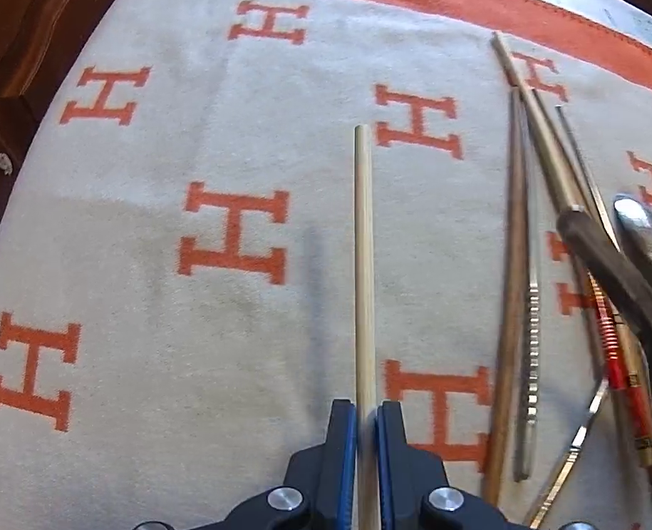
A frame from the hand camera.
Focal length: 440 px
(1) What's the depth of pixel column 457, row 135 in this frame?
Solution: 236 millimeters.
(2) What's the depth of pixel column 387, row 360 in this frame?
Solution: 183 millimeters.
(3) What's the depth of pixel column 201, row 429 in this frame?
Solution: 164 millimeters.
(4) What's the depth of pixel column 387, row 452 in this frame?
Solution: 96 millimeters.
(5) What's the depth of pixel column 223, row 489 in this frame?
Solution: 156 millimeters.
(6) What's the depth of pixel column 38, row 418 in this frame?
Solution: 157 millimeters.
